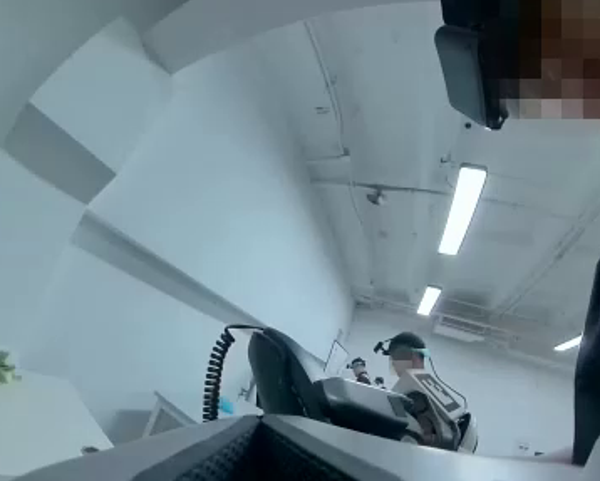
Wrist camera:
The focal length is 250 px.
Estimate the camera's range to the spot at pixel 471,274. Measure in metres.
2.848 m

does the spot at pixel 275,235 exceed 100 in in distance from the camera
no

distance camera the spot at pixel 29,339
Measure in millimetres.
562 mm

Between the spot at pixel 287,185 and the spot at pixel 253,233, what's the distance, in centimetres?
51.1 cm

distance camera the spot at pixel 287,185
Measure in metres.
1.940 m

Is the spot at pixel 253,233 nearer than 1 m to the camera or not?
no

